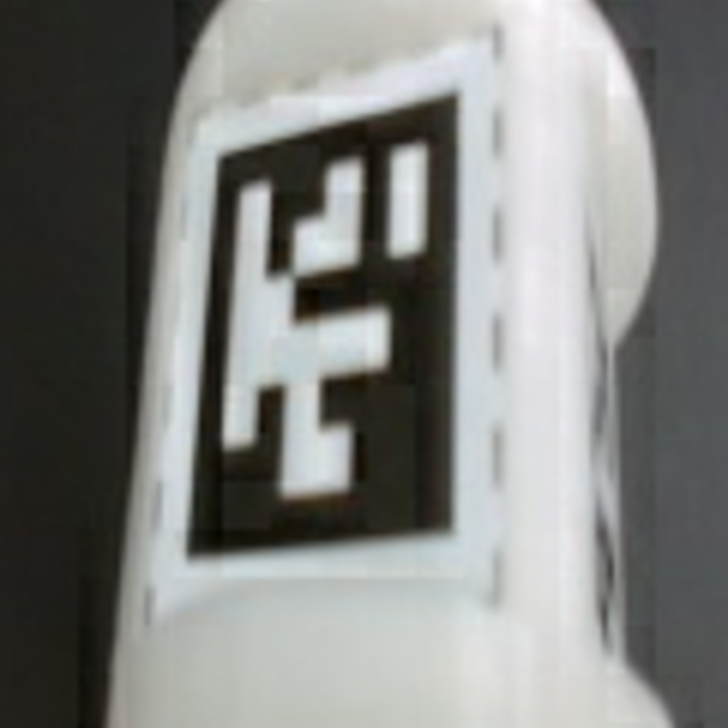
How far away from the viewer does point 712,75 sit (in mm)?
207

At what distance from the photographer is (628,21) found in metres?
0.206

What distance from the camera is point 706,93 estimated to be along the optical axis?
0.206 metres

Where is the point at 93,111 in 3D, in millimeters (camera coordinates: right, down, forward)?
(-55, -29, 190)

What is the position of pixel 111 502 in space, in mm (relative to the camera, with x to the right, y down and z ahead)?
(-48, 15, 178)

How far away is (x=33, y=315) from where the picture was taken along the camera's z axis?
182mm

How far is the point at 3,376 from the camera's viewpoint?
0.179 meters

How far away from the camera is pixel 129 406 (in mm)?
181

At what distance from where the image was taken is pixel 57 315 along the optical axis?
0.182 m

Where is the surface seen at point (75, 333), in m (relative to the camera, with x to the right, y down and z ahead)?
(-0.056, -0.003, 0.182)

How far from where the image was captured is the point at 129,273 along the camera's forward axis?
0.185 meters

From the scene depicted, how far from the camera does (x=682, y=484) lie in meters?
0.192
